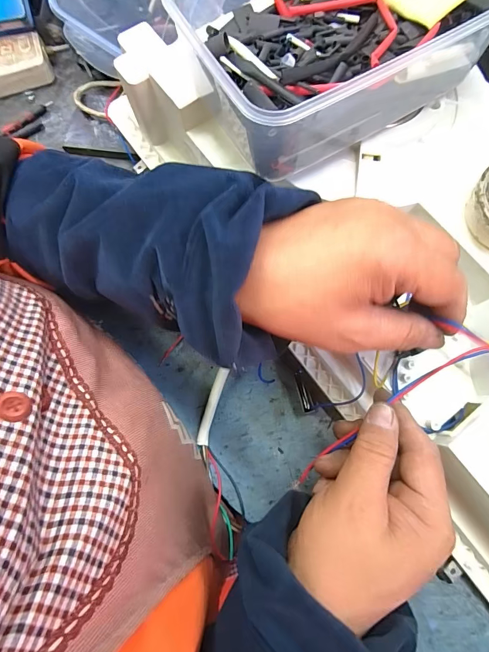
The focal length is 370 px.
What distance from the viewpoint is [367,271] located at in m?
0.17

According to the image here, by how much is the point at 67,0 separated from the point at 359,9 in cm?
31.9

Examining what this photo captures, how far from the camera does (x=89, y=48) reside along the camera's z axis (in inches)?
15.62

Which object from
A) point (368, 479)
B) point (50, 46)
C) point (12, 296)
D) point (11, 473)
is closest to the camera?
point (11, 473)

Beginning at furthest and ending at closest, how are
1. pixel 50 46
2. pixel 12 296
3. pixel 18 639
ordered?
pixel 50 46
pixel 12 296
pixel 18 639

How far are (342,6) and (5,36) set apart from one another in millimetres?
454

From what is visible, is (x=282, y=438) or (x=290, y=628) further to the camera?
(x=282, y=438)

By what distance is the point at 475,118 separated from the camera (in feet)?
0.91

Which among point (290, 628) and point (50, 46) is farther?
point (50, 46)

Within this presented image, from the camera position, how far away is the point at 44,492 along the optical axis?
0.20 m

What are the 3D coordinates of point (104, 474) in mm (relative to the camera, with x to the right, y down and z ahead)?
(-75, 79, 216)

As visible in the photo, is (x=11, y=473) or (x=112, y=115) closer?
(x=11, y=473)

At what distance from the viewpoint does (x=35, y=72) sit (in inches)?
17.99

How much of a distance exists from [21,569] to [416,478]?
20.1 cm

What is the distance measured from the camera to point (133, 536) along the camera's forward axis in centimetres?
21.7

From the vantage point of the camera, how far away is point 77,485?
208 millimetres

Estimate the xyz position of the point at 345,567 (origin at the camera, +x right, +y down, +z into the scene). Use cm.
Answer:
(5.4, 12.4, 20.1)

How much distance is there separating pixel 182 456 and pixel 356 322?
0.17m

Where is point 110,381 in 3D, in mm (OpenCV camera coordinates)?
(-92, 36, 271)

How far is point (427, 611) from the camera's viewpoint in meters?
0.29

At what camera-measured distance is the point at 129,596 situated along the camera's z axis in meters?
0.20

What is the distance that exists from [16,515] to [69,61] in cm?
55.8

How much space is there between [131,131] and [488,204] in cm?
34.1
